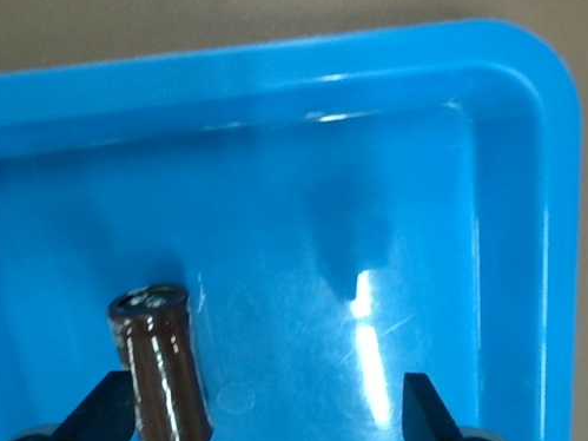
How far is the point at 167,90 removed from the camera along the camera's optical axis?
0.455ft

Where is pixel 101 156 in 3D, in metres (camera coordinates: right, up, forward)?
(-0.071, 0.024, 0.169)

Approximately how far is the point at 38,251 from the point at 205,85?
3.81 inches

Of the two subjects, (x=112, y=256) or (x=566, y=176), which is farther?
(x=112, y=256)

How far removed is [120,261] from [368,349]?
109 millimetres

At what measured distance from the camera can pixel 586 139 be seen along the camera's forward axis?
18.4 cm

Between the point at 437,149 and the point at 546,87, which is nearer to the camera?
the point at 546,87

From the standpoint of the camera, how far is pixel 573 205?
6.10 inches

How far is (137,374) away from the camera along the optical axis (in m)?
0.16

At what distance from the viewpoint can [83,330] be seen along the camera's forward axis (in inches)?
7.28

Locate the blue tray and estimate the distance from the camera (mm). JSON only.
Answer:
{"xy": [506, 91], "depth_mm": 153}

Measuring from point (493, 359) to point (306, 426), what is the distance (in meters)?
0.09

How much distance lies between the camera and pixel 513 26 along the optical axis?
14.1 centimetres

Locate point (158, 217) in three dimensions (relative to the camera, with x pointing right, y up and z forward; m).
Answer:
(-0.052, 0.001, 0.176)

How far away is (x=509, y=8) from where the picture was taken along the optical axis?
0.561 feet

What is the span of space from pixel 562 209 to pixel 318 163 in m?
0.09

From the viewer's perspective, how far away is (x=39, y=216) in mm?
173

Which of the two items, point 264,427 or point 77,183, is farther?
point 264,427
